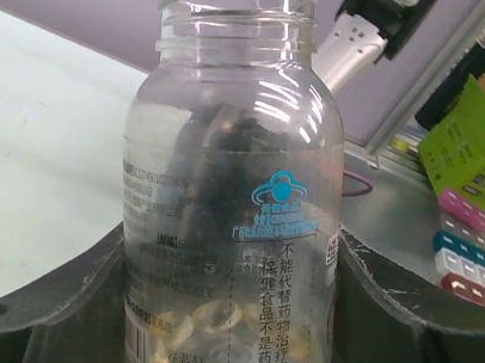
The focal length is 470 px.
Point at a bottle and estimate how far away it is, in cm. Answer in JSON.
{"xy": [232, 151], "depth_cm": 8.9}
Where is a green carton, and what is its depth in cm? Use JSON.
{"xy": [479, 153], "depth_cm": 76.2}
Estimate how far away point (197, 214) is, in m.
0.091
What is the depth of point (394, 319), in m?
0.072
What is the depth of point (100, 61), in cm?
72.4
